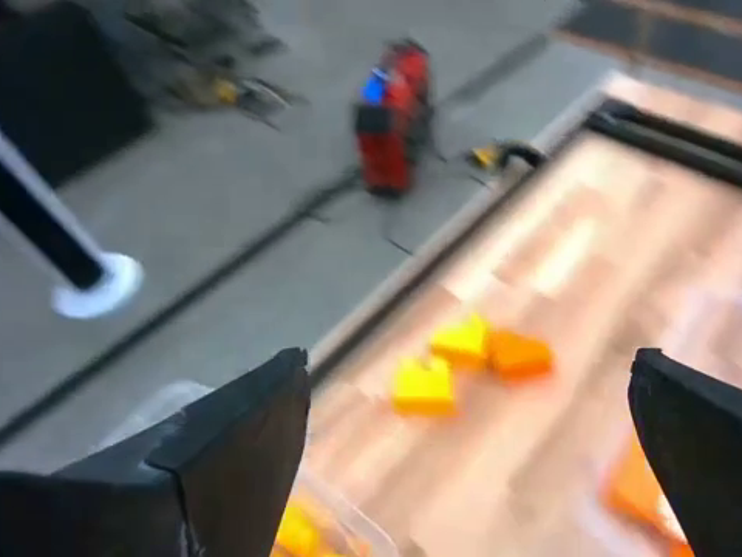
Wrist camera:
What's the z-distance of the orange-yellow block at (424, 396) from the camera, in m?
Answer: 0.528
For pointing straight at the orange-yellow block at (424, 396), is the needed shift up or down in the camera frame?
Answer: down
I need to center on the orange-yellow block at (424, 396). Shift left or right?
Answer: left
